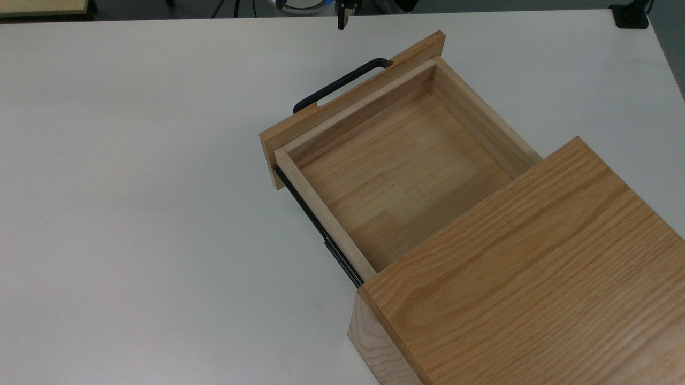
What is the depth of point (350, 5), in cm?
60.7
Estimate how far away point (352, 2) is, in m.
0.595
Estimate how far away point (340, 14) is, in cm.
62.1
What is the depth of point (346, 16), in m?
0.627
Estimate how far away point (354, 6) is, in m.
0.598
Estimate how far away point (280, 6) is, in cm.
66.0
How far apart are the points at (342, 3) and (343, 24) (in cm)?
3.9
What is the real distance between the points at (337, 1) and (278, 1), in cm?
9.4
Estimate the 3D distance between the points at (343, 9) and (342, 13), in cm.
0.8
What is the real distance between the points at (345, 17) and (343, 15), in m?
0.003
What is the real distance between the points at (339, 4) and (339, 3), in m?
0.002
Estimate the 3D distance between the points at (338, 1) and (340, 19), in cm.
2.9
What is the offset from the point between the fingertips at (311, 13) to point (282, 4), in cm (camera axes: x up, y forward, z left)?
1.4, 0.4, 4.0
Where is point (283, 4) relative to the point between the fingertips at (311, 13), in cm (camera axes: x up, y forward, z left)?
1.5, 0.6, 4.0
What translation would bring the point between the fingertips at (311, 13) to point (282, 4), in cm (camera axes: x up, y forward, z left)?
1.5, 0.4, 4.0
